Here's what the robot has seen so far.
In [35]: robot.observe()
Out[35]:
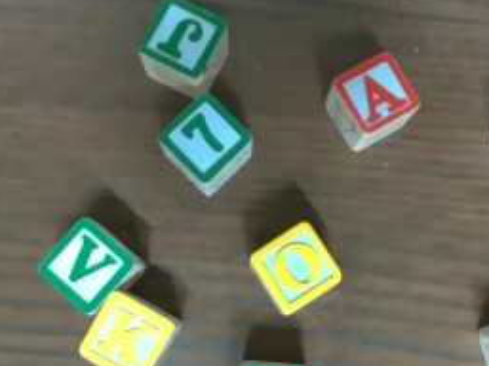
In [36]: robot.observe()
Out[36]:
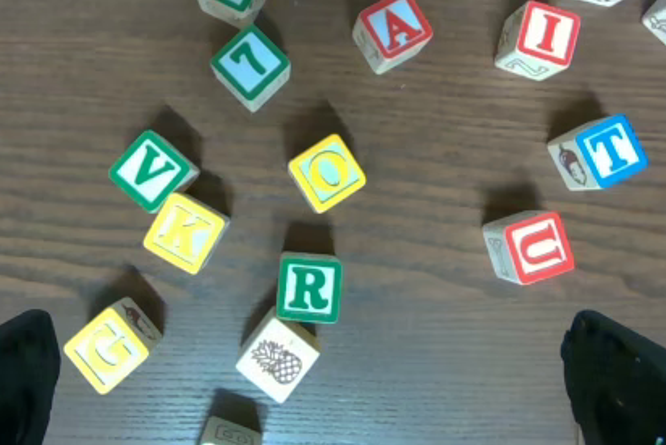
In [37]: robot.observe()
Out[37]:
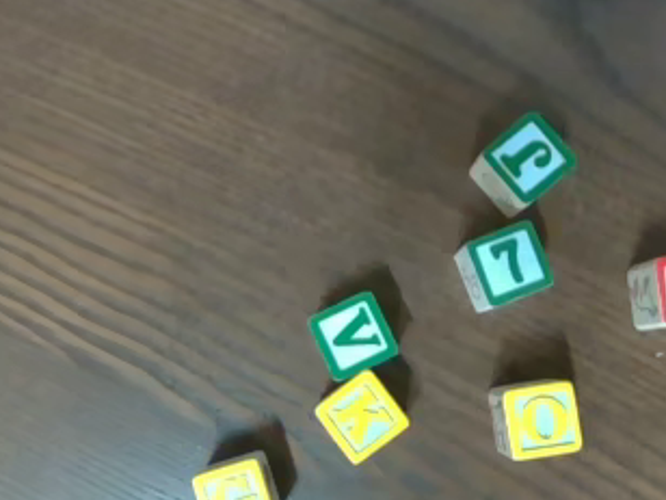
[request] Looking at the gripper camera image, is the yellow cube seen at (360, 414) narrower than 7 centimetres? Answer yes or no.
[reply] Yes
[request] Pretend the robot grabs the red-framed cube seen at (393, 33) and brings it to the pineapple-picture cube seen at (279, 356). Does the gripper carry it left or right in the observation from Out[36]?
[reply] Left
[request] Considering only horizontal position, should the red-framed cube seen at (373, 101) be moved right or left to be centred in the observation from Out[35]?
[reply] Left
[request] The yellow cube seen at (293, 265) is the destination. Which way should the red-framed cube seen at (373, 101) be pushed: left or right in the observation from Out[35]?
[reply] Left
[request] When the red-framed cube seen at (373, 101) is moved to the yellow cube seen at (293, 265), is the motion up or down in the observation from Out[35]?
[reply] Down
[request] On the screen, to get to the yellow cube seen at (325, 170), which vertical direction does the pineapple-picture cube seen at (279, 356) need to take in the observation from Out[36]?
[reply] Up
